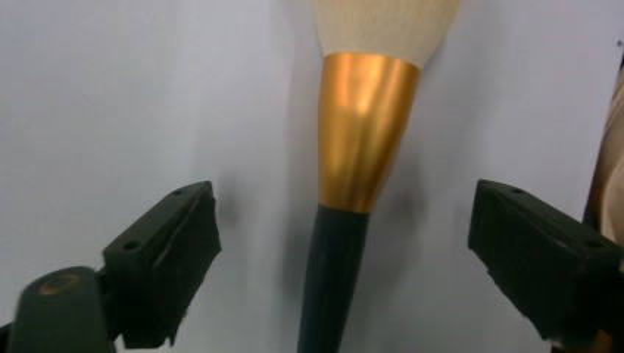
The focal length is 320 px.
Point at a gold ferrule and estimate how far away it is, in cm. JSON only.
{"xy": [370, 81], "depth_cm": 9.0}
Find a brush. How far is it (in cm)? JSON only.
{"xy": [380, 34], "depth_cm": 8.7}
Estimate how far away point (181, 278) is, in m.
0.07
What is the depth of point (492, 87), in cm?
11.8
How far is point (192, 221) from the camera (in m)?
0.08
